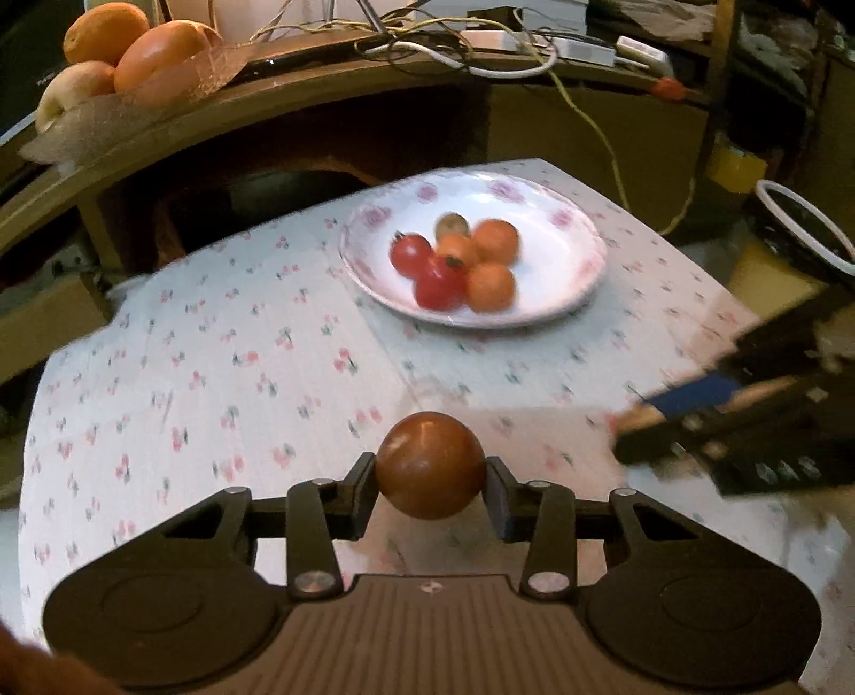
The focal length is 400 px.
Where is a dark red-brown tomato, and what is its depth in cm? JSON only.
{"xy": [430, 465], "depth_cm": 13.4}
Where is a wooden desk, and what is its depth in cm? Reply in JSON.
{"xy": [320, 80], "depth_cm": 25.6}
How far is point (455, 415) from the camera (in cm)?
21.1
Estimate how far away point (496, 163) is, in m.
0.400
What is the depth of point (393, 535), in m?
0.171
